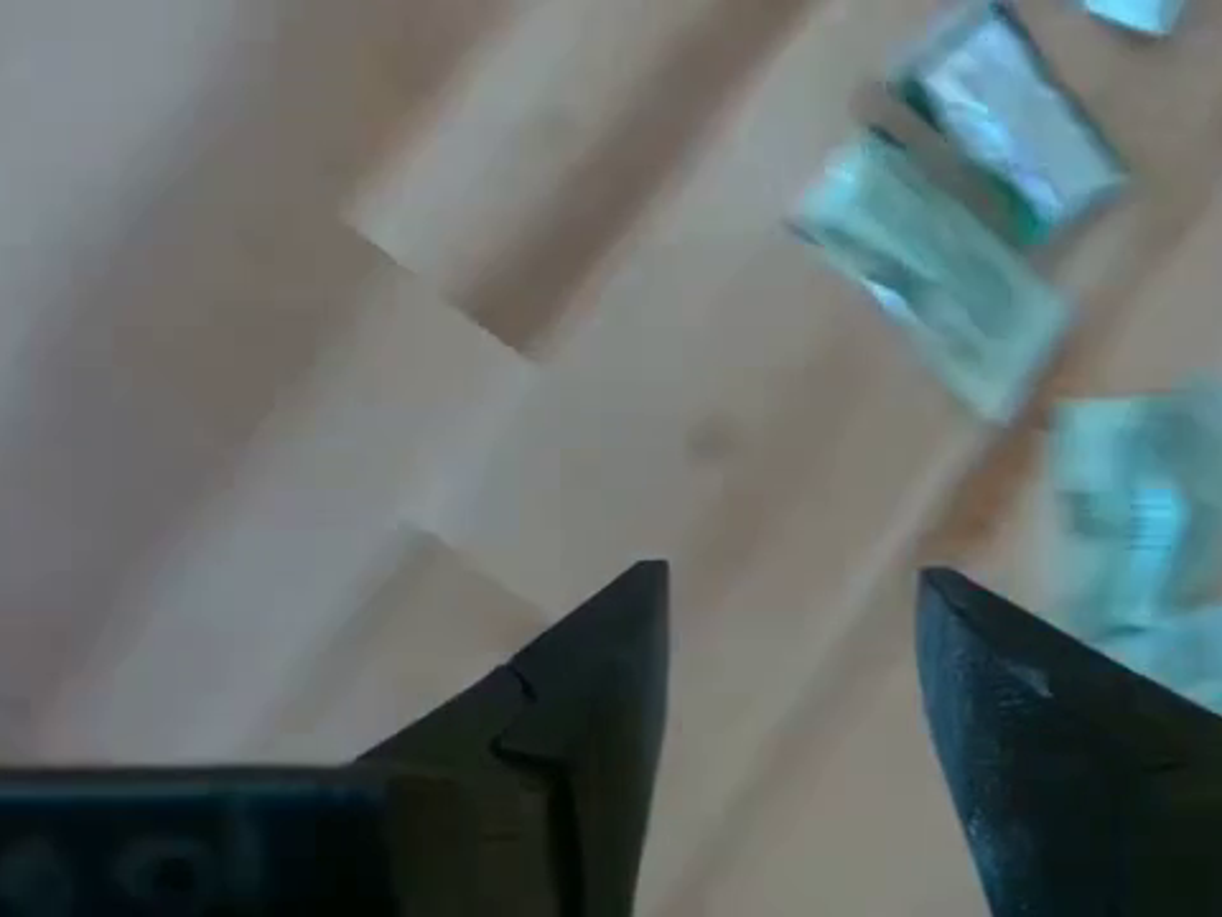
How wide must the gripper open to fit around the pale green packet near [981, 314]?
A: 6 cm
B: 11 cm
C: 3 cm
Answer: C
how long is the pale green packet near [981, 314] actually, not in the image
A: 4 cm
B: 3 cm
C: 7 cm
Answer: C
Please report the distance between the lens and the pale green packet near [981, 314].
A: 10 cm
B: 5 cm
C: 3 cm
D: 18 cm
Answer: D
